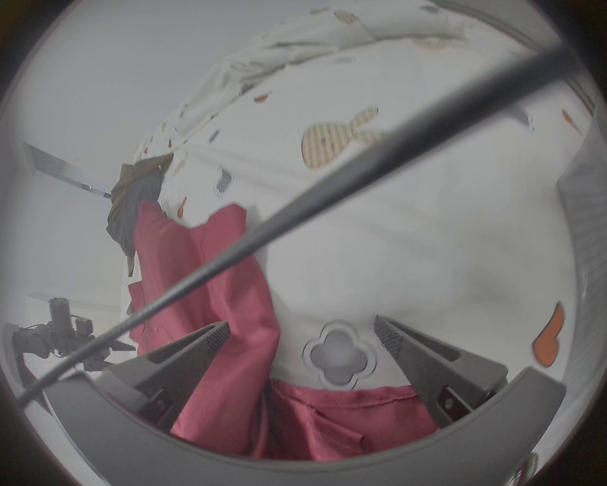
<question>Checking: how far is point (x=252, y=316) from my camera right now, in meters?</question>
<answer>0.108 meters</answer>
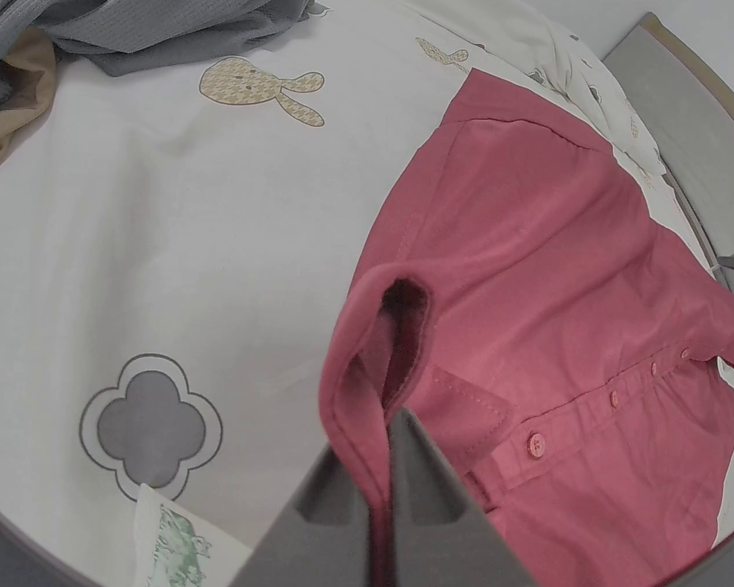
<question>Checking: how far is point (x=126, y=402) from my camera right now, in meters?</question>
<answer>0.081 meters</answer>
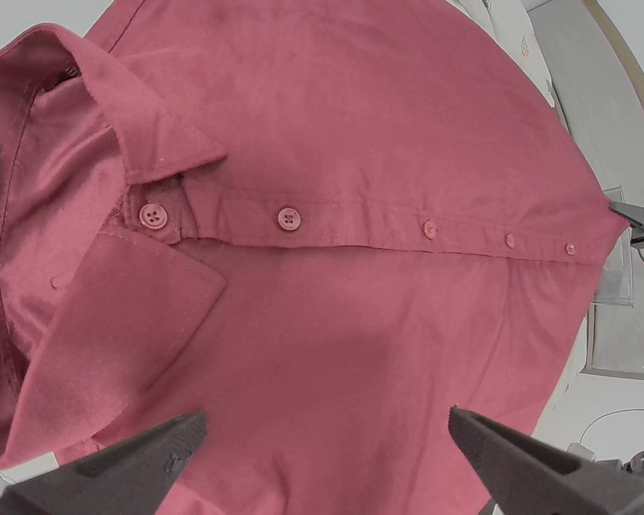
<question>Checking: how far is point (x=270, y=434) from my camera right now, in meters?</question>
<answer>0.105 meters</answer>
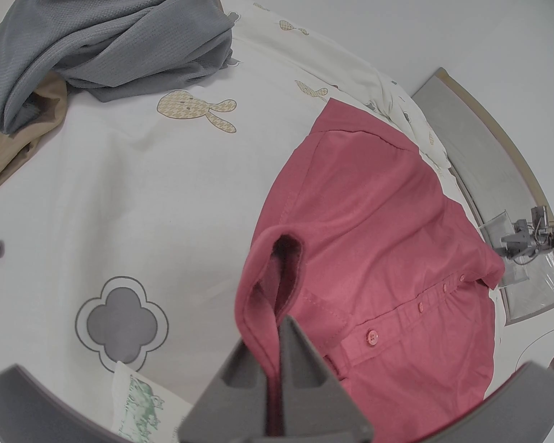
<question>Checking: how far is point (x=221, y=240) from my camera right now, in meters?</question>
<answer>0.113 meters</answer>
